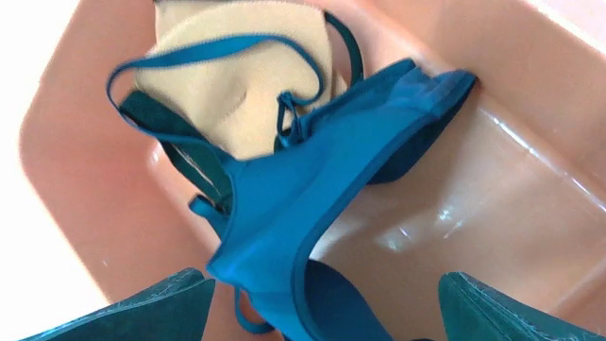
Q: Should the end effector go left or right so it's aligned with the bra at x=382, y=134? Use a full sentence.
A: To reach the bra at x=382, y=134, the hand has to go right.
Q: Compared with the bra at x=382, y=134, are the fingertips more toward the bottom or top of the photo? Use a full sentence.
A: The fingertips are closer to the bottom edge than the bra at x=382, y=134.
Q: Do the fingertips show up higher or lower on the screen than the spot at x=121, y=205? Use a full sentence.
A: In the image, the fingertips appear lower than the spot at x=121, y=205.
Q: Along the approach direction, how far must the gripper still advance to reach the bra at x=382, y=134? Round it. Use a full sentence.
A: In the pointing direction, the distance still to close between the jaws and the bra at x=382, y=134 is 7 cm.
